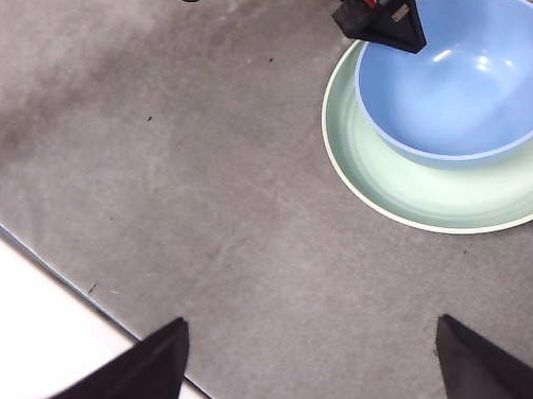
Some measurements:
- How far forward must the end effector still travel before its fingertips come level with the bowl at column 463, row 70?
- 29.4 cm
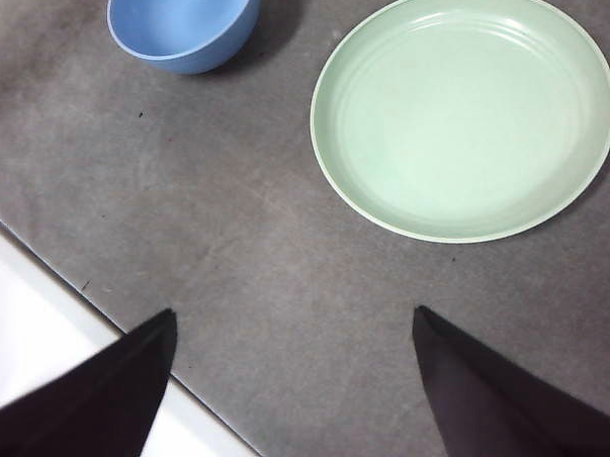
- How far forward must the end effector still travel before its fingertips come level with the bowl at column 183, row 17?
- 36.6 cm
